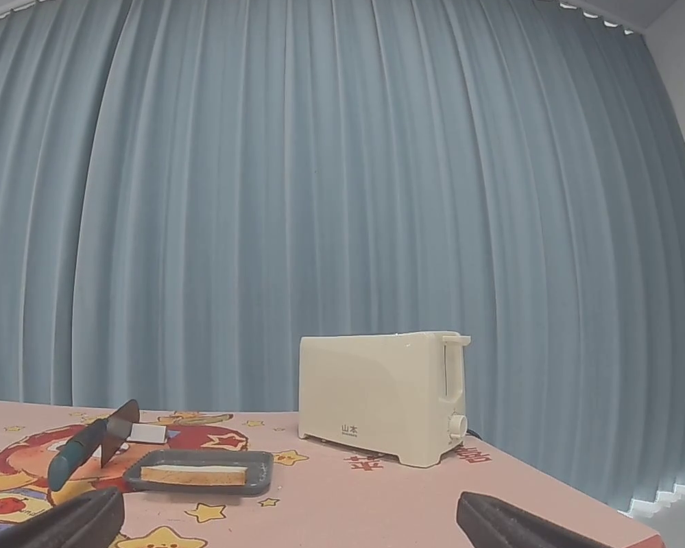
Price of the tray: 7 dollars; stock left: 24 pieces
Estimate the distance between the camera and the cream toaster near column 383, row 398. Round it. Say it as you would aloud. -> forty-five centimetres
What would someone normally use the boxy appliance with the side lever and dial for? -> Toasting bread
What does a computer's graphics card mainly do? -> Renders images for the display
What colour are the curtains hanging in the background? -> Greyish blue
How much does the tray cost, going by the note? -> The tray costs 7 dollars.
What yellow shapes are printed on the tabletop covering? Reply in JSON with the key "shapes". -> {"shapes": "stars"}
